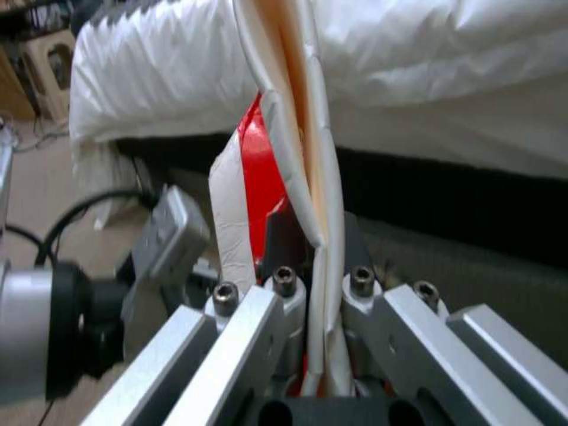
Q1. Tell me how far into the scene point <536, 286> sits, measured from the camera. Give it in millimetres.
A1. About 514 mm from the camera.

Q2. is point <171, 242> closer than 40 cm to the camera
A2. yes

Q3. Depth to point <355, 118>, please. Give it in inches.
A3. About 17.7 in from the camera.

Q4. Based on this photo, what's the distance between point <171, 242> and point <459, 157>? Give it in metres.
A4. Straight line: 0.432 m.

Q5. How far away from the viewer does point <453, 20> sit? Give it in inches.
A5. 13.5 in, roughly.

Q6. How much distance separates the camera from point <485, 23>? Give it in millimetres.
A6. The depth is 329 mm.

